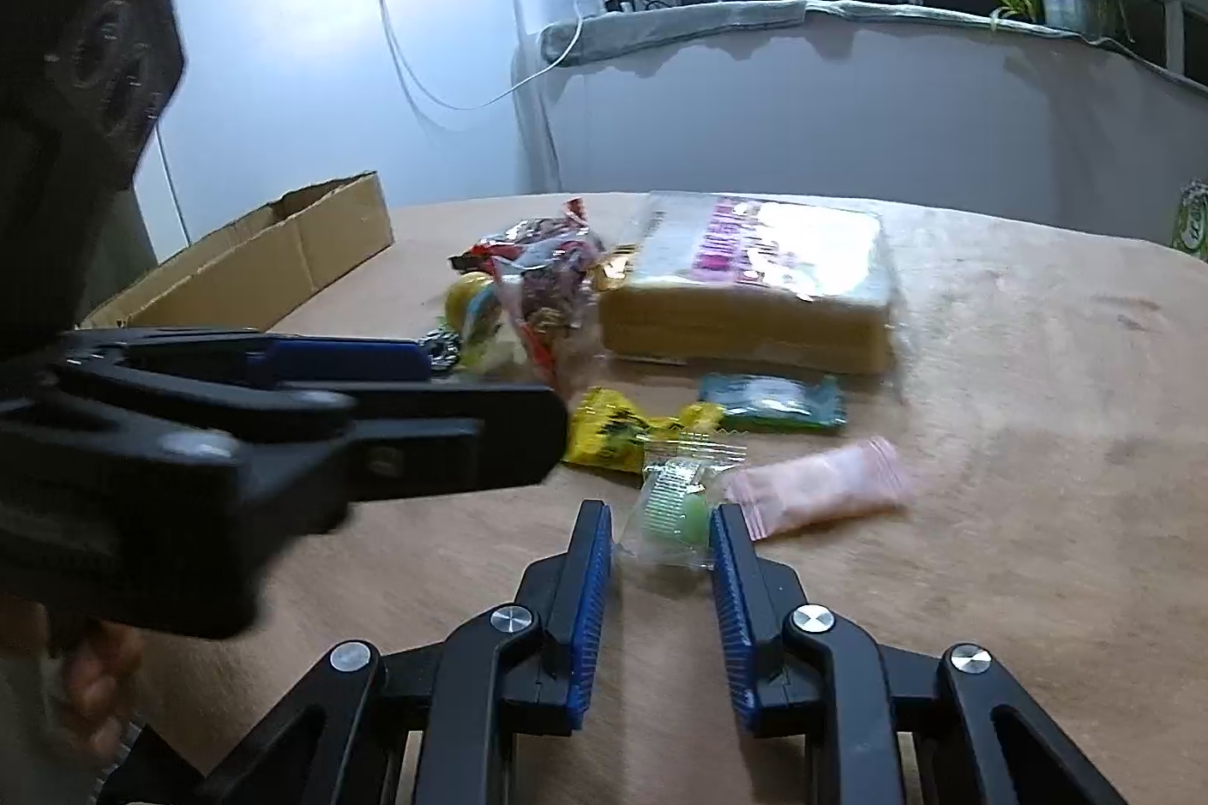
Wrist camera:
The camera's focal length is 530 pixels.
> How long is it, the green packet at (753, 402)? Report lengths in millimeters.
I'd put the green packet at (753, 402) at 44 mm.
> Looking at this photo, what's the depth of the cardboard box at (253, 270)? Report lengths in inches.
I'd estimate 10.4 in.
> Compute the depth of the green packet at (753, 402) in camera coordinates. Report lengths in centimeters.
16.4 cm from the camera.
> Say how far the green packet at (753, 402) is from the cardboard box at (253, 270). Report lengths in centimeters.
That's roughly 31.5 cm.
